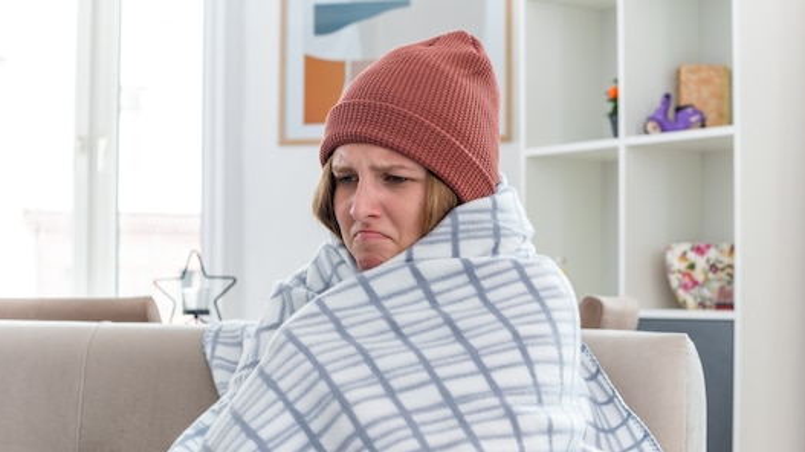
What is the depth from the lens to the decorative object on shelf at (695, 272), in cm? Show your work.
Opposite edges: (666, 276), (734, 276)
Actual span across the view ~ 18.5 cm
Span in the image = 734 - 666 = 68 px
Focal length ~ 1270 px
Distance from the camera = focal length * actual span / span in the image = 1270 * 18.5 / 68 = 345.5 cm
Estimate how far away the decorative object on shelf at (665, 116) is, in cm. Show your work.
Opposite edges: (644, 125), (705, 118)
Actual span across the view ~ 17.4 cm
Span in the image = sqrt((705 - 644)**2 + (125 - 118)**2) = 61 px
Distance from the camera = focal length * actual span / span in the image = 1270 * 17.4 / 61 = 362.3 cm
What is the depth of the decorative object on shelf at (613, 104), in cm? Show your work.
Opposite edges: (613, 79), (613, 136)
Actual span across the view ~ 16.9 cm
Span in the image = 136 - 79 = 57 px
Distance from the camera = focal length * actual span / span in the image = 1270 * 16.9 / 57 = 376.5 cm
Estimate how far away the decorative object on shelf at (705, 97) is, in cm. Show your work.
Opposite edges: (706, 64), (706, 126)
Actual span across the view ~ 17.5 cm
Span in the image = 126 - 64 = 62 px
Distance from the camera = focal length * actual span / span in the image = 1270 * 17.5 / 62 = 358.5 cm
